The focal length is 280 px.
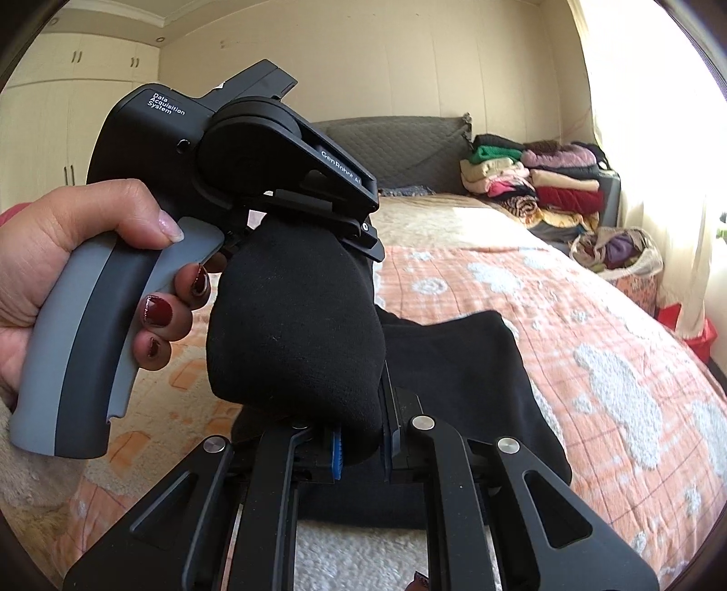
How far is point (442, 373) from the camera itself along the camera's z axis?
235 millimetres

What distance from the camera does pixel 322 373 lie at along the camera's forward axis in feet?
0.240

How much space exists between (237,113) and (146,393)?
0.305m

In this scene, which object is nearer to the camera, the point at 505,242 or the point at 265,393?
the point at 265,393

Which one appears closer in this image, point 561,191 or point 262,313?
point 262,313

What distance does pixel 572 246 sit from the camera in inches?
46.77

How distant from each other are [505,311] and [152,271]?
1.253ft

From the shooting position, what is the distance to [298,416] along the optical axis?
0.246 ft

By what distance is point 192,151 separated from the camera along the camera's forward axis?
0.085 m

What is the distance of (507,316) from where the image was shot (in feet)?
1.104

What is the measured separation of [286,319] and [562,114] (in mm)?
2858

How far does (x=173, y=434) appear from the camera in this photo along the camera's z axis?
0.619 feet

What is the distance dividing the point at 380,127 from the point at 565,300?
1.904 metres

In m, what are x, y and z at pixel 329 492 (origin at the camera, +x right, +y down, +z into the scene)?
(-0.020, 0.120, 0.142)

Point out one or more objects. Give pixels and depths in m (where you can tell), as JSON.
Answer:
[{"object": "wardrobe", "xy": [68, 113]}, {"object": "blanket", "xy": [590, 341], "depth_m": 0.261}, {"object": "garment", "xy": [476, 386], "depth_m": 0.206}]

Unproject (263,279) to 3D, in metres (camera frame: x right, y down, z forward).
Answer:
(-0.031, -0.006, 0.086)

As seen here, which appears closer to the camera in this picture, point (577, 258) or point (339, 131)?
point (577, 258)

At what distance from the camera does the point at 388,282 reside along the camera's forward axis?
470mm
